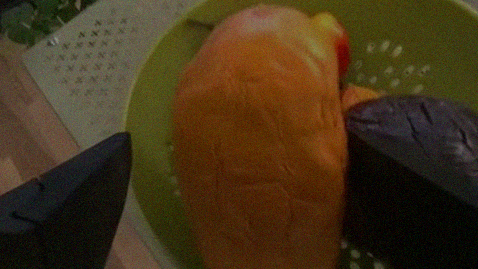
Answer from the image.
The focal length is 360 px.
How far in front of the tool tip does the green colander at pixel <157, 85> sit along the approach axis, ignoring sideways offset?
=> 6 centimetres
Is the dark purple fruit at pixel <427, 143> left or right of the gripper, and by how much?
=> 5 centimetres to the right
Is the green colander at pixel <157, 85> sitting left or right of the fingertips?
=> Left
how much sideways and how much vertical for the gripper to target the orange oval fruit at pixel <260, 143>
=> 0 centimetres to the right and 1 centimetre up
